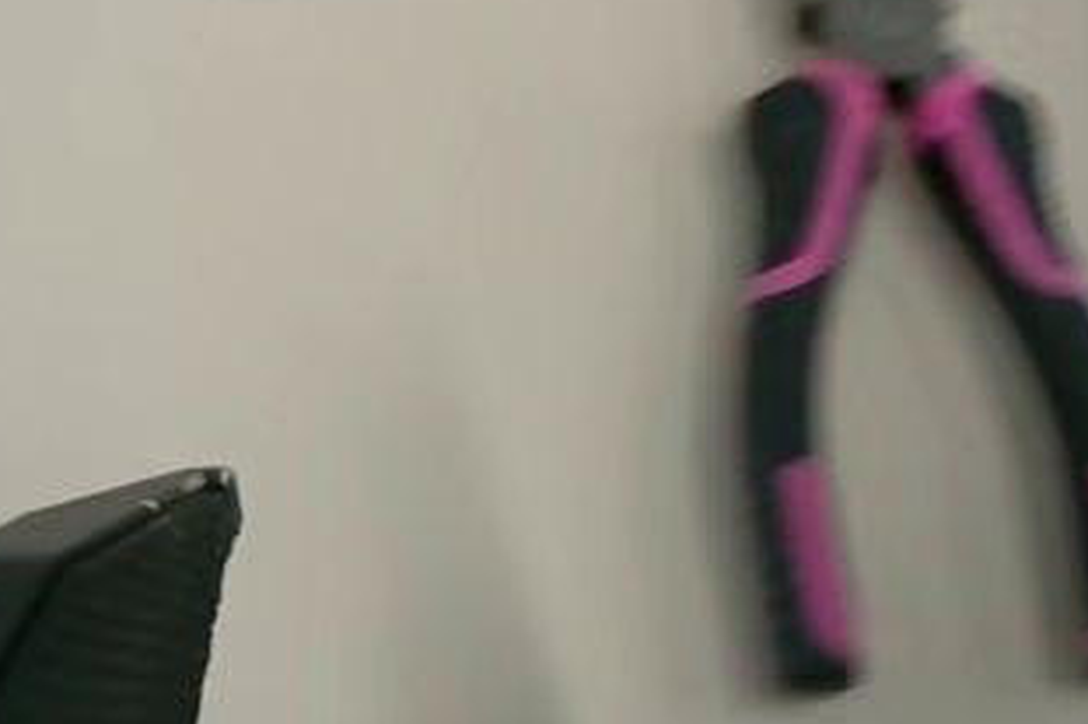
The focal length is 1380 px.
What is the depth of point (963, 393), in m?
0.231
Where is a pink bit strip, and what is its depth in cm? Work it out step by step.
Position in the image: (946, 117)
Edge pixels: (934, 89), (1039, 291)
Size in the image = sqrt((1039 - 934)^2 + (291 - 89)^2) = 228 px
Real size: about 3.8 cm
Depth = focal length * real size / size in the image = 1380 * 3.8 / 228 = 23.0 cm
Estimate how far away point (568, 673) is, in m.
0.205
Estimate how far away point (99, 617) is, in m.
0.077
